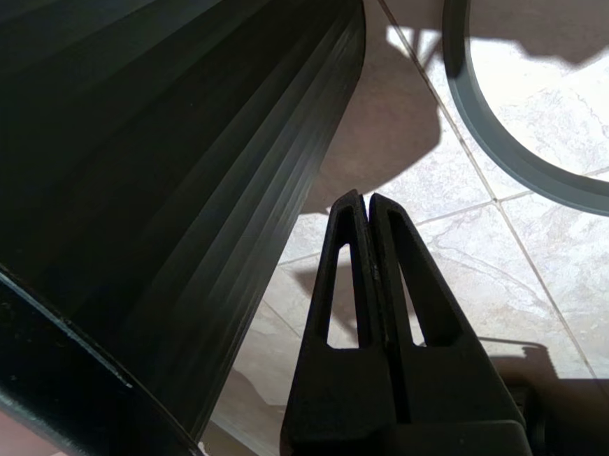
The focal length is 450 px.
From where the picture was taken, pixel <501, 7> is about 0.251 m away.
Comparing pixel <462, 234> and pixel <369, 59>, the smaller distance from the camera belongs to pixel <369, 59>.
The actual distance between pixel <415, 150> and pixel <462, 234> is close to 0.090 m.
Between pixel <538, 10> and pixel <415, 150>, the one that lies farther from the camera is pixel <415, 150>.
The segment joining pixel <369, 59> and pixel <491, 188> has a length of 0.135 m.
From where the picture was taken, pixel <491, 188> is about 0.336 m away.
